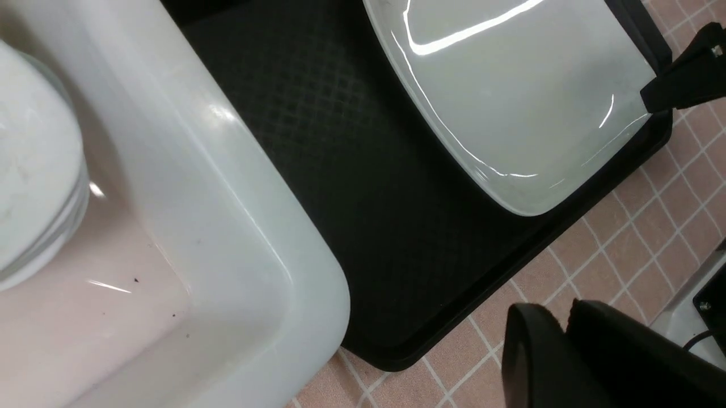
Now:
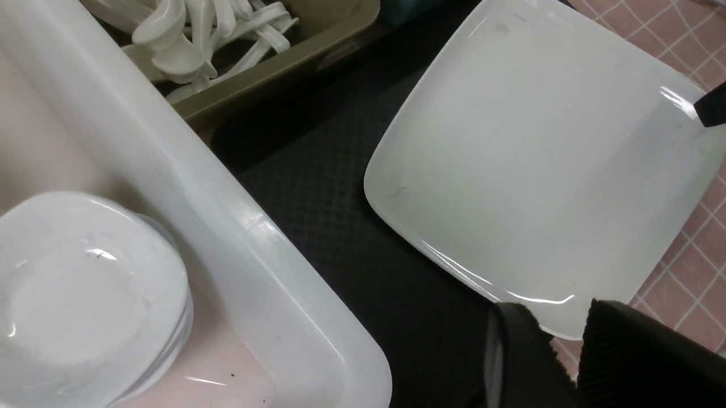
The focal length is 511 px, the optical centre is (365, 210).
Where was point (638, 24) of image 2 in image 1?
out of view
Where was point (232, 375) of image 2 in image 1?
[136, 280]
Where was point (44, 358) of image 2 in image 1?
out of view
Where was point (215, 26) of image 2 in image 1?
out of view
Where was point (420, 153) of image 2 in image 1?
[395, 51]
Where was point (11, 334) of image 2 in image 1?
out of view
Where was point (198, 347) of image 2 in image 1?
[93, 241]
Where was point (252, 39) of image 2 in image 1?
out of view
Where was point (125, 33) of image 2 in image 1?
out of view
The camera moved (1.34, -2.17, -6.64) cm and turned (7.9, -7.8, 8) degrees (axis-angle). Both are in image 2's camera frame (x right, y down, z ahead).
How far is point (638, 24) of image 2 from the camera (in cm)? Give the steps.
Same point in image 1: out of view, so can't triangulate
Estimated depth ≈ 62.6 cm
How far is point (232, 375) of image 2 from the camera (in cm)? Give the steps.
Same point in image 1: (136, 280)
Lens distortion: small
With the camera's turn undone = (136, 280) rotated by (-7.9, 7.8, -8) degrees = (226, 375)
Shift in x = 226 - 232 = -6 px, too small to triangulate
Estimated depth ≈ 36.3 cm
